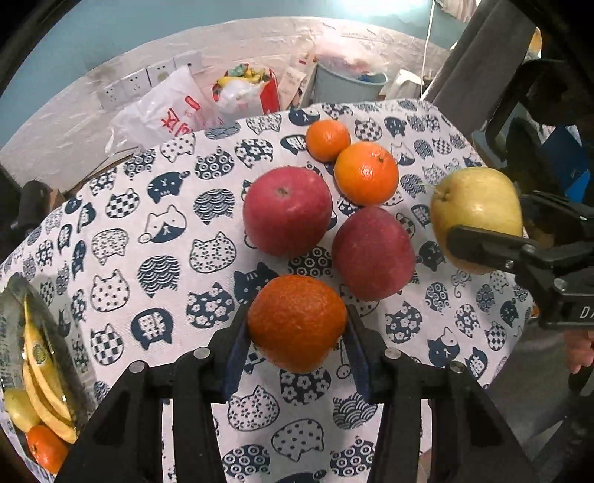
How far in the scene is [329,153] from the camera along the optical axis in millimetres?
218

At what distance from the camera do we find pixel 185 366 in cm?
6.5

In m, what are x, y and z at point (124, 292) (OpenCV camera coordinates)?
(-0.144, 0.035, 0.151)

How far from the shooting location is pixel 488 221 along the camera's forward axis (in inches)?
3.40

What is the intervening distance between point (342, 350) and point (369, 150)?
0.180 metres

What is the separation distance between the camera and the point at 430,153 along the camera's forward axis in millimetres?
280

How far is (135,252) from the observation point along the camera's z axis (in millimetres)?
167

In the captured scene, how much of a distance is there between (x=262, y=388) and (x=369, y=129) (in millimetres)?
305

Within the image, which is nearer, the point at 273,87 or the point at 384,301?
the point at 384,301

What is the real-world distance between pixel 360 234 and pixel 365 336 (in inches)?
3.25

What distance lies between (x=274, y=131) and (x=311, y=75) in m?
0.522

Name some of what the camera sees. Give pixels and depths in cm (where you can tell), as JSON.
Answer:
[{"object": "clear bowl", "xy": [14, 301]}, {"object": "pale bin", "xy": [345, 84], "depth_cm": 51.8}, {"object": "dark orange", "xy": [297, 323], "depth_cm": 8.7}]

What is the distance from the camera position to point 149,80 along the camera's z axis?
421 mm

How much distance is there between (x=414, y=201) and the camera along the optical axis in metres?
0.248

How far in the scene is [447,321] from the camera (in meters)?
0.185

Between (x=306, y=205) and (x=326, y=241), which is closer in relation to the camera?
(x=306, y=205)

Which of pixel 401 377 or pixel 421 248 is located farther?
pixel 421 248

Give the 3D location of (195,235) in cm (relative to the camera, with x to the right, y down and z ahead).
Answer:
(-9.0, -1.4, 19.0)
